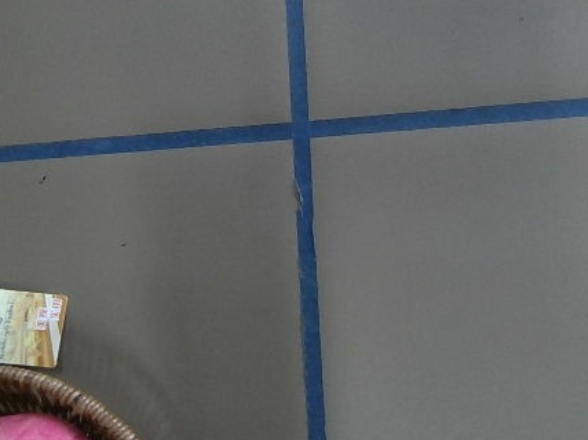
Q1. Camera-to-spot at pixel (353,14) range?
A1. 36.2cm

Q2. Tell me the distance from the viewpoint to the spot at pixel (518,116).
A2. 34.8cm

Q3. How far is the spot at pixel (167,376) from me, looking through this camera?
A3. 37.4cm

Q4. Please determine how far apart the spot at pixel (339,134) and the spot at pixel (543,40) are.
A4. 12.3cm

